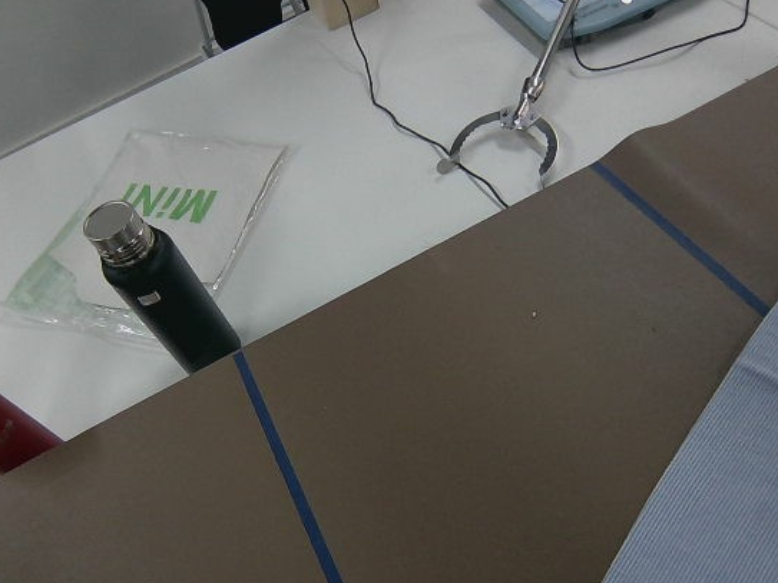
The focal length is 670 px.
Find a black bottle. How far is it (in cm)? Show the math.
Position in the image: (145, 267)
Edge pixels: (131, 305), (187, 263)
Apparent size = √((187 − 131)² + (305 − 263)²) = 70 px
True size ≈ 6.5 cm
Distance = focal length × true size / apparent size = 670 × 6.5 / 70 = 62.2 cm
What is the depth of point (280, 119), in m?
0.995
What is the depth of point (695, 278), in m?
0.570
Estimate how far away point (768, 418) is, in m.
0.490
